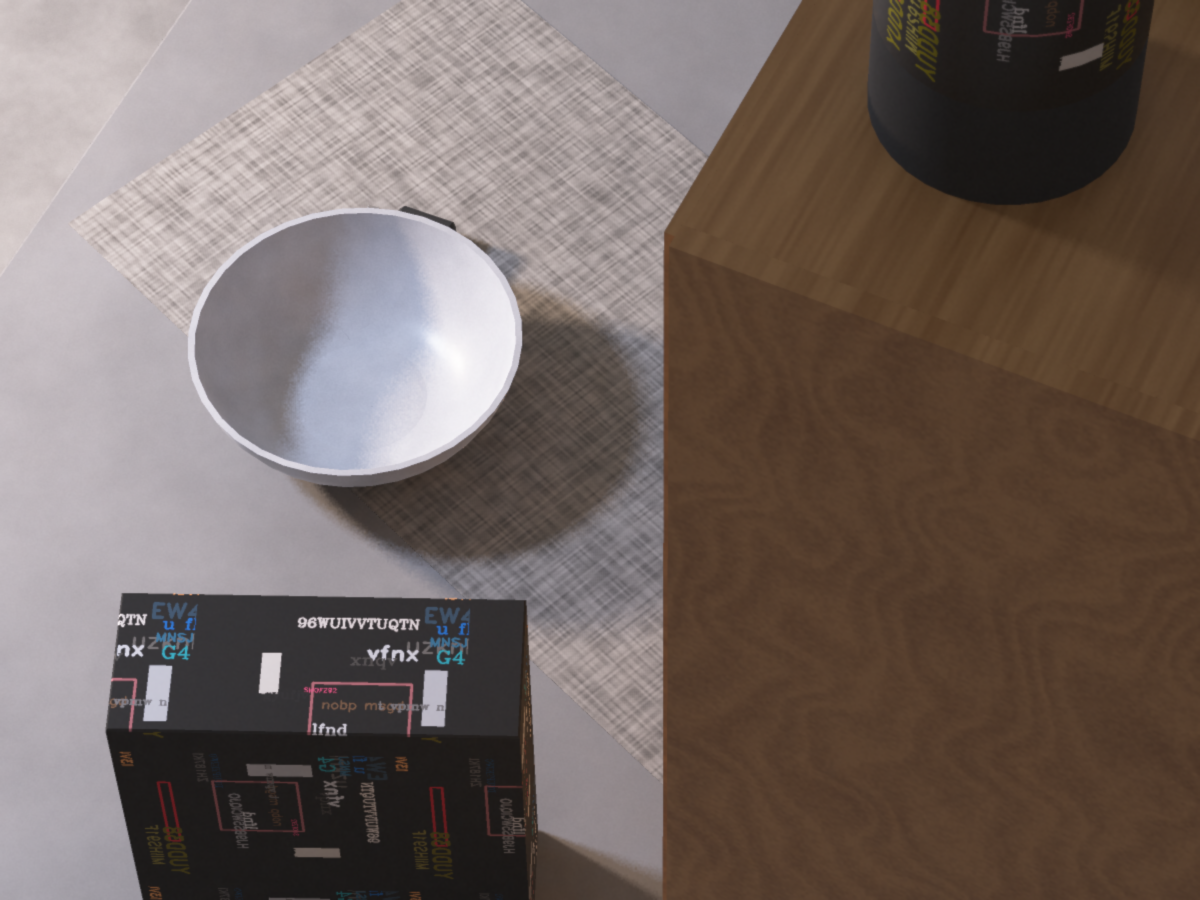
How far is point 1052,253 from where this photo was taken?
1.075 m

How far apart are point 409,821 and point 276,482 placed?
277 millimetres

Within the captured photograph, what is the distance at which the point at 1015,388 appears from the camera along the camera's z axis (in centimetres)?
105.6

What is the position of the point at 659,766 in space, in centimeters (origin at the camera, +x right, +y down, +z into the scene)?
(2.6, 13.6, 168.4)

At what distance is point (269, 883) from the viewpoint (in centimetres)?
158.4

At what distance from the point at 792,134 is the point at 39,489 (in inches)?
29.37

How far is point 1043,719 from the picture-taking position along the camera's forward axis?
1.178m

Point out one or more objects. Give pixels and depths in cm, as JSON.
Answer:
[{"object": "box", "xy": [325, 747], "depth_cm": 149.5}]

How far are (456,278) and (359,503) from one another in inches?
4.58

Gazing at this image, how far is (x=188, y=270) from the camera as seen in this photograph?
6.048 ft

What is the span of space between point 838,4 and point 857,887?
329 millimetres

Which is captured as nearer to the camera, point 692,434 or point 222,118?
point 692,434

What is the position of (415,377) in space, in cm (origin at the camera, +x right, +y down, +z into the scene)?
(-8.5, -3.3, 180.1)

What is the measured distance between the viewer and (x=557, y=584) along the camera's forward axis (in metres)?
1.739

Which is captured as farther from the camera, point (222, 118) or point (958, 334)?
point (222, 118)

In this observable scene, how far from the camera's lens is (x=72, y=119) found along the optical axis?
2.950m

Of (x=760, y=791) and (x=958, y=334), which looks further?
(x=760, y=791)

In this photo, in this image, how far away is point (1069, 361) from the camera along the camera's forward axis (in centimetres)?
105.4
